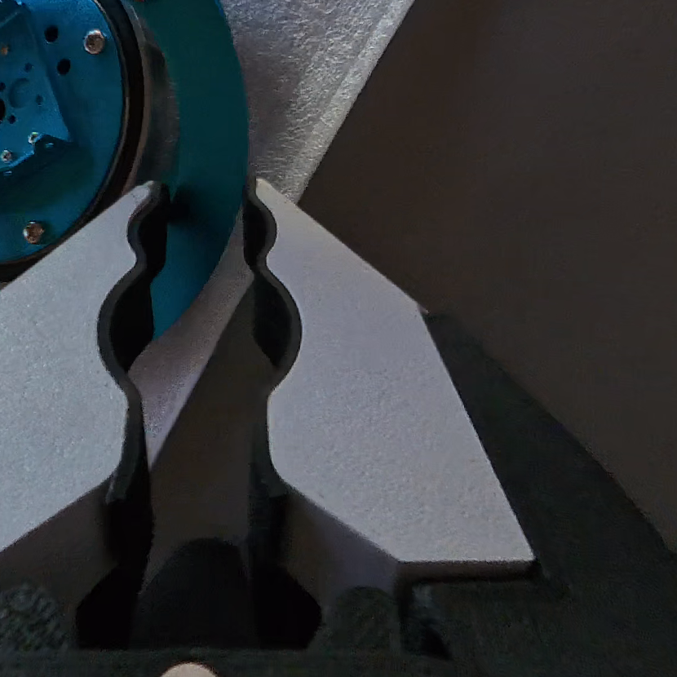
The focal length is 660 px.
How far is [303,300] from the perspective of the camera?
0.324ft

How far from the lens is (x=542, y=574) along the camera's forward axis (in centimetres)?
7.2

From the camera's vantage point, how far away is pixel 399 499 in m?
0.07

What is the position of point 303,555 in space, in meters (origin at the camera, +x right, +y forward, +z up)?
(-0.005, 0.076, -0.023)

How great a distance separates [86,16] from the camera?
0.15 meters

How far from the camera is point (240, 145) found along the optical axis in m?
0.14

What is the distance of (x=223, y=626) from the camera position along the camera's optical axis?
0.16 meters

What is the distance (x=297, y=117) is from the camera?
0.549 feet

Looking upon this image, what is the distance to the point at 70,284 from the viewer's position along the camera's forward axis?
0.10 m

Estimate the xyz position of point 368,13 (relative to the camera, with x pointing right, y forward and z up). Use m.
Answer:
(0.007, 0.163, 0.084)

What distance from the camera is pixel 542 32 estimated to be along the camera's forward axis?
16.0 cm
